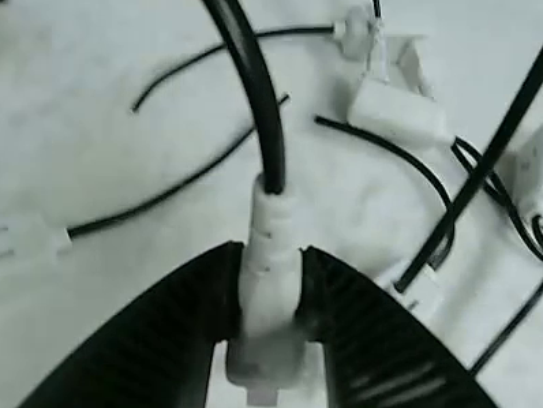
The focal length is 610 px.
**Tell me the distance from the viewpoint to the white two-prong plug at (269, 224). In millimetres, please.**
114 mm

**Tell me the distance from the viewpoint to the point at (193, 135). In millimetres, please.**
325 mm

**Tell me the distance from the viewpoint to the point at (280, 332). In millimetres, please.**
123 mm

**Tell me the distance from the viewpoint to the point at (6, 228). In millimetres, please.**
277 mm

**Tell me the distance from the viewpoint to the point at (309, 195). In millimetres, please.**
316 mm

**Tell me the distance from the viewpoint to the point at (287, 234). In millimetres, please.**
116 mm

